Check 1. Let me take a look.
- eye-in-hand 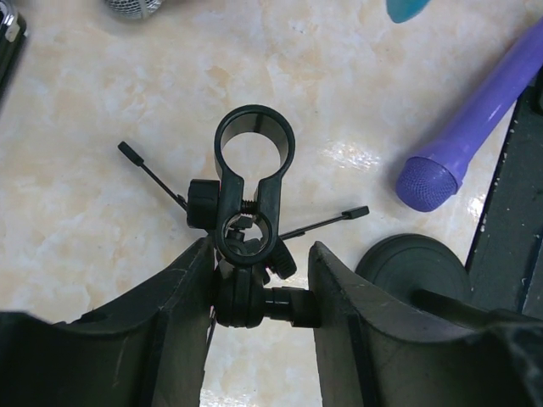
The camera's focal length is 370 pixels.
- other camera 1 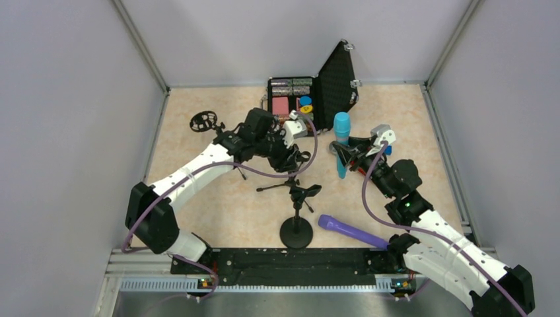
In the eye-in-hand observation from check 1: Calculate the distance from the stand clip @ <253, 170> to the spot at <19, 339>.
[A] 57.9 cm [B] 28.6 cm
[B]
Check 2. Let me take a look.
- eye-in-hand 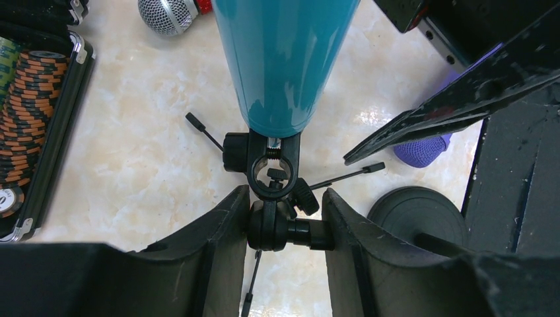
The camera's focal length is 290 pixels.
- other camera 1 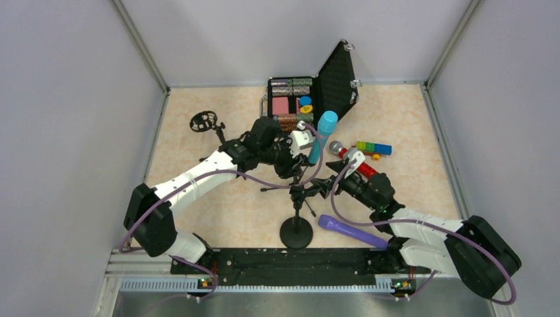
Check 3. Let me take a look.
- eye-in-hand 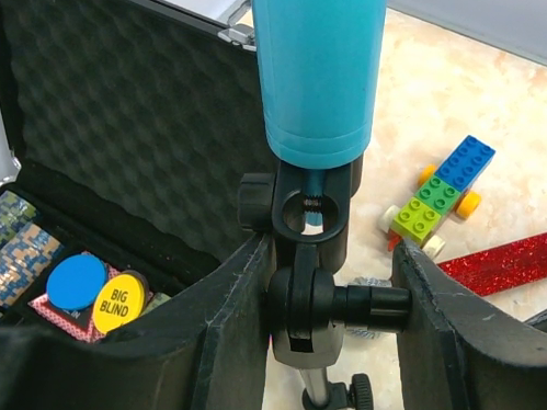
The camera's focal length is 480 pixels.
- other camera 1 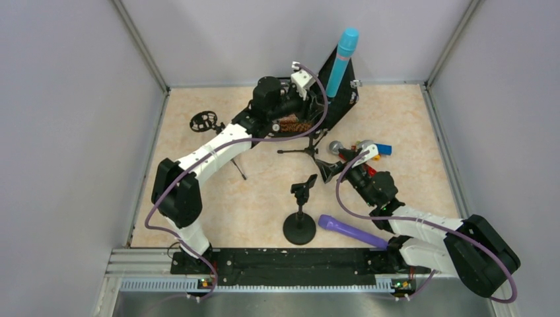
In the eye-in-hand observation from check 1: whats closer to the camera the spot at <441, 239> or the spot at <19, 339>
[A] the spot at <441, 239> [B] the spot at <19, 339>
[B]
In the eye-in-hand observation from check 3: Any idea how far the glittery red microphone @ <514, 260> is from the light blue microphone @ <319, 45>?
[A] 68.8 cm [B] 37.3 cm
[B]
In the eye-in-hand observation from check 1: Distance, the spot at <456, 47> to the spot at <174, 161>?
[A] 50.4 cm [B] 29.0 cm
[B]
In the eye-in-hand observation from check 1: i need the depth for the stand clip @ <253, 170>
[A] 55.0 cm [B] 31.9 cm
[B]
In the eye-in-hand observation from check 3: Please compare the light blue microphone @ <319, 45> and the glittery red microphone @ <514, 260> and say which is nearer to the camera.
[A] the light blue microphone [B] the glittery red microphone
[A]
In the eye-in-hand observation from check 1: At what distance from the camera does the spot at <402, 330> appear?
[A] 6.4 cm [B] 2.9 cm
[A]
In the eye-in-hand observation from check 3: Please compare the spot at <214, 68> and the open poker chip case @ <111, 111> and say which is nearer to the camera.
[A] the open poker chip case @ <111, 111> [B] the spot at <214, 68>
[B]
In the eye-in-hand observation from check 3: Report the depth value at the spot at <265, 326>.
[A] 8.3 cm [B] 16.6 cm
[A]
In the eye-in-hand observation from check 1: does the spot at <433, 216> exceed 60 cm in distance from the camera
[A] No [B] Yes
[A]
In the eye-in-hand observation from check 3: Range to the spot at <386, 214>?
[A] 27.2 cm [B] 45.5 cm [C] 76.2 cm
[B]
